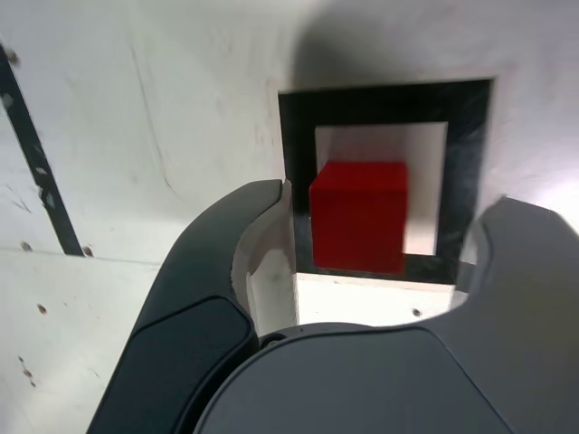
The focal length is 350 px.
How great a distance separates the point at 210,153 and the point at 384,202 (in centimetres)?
10.8

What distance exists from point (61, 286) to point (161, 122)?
0.618 ft

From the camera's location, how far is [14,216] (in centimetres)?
27.7

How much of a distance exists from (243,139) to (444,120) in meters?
0.102

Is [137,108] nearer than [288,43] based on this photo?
No

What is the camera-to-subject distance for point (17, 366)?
14.96 inches

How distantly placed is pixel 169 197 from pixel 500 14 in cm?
19.4

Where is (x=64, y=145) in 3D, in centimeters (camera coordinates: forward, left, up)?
(23.2, 14.7, 4.8)

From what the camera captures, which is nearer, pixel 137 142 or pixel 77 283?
pixel 137 142

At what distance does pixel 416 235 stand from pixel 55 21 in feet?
0.764

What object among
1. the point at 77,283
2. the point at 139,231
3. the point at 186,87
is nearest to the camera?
the point at 186,87

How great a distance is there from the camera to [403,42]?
154 mm

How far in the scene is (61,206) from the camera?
257 millimetres

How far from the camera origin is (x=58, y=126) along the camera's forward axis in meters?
0.227

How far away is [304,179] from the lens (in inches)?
7.61

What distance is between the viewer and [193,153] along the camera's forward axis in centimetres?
20.7

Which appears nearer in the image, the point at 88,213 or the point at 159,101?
the point at 159,101

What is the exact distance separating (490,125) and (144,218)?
0.209 metres

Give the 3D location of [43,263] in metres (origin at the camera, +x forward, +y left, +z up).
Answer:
(0.291, 0.202, -0.038)

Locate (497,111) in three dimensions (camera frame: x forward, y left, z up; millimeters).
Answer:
(154, -93, 47)

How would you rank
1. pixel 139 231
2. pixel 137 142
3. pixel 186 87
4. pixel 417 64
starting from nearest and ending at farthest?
pixel 417 64 < pixel 186 87 < pixel 137 142 < pixel 139 231

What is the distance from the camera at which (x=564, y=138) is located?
15.1cm

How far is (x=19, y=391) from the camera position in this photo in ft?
1.322
